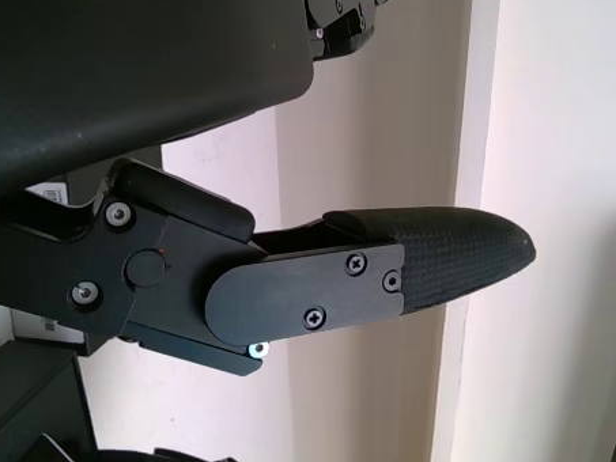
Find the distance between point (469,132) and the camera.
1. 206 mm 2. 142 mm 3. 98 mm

1

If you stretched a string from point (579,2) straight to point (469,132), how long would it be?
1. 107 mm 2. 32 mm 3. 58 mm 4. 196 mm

3

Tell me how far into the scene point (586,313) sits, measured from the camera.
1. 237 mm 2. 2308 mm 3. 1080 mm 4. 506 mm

1

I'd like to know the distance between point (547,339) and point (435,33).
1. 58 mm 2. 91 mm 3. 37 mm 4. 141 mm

4

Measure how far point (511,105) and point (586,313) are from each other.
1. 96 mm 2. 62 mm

1

